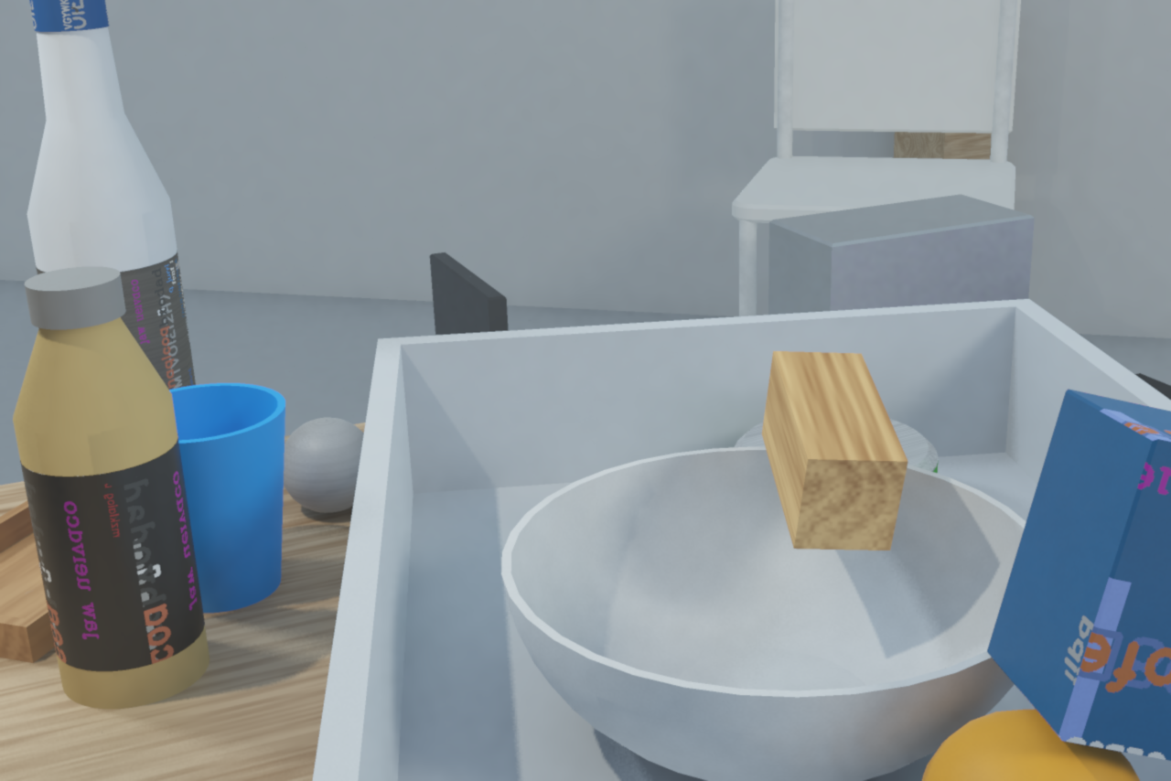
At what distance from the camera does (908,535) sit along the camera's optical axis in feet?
1.665

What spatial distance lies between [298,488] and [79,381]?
173 millimetres

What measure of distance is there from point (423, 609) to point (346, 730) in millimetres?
205

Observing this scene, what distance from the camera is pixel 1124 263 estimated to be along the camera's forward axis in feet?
9.742

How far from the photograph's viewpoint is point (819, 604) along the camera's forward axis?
514 millimetres

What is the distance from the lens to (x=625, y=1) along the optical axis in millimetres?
3078

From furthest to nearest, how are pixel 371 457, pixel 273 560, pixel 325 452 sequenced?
pixel 325 452
pixel 273 560
pixel 371 457

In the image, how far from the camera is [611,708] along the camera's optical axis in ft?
1.301

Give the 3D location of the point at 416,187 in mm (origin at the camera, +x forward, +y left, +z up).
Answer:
(3365, 401, 483)

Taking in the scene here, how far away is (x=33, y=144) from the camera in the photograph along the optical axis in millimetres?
3626

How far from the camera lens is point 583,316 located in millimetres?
3291

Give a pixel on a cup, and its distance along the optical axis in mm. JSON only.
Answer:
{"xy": [233, 488], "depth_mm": 535}

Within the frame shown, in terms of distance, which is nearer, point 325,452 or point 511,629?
point 511,629

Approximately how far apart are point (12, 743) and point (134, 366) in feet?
0.437

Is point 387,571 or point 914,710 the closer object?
point 914,710

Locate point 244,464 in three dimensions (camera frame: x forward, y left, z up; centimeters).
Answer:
(53.4, 12.8, -2.8)

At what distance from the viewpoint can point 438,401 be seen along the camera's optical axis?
0.636 meters

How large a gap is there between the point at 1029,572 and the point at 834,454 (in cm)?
9.7

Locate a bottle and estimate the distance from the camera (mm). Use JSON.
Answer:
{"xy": [107, 498], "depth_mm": 467}
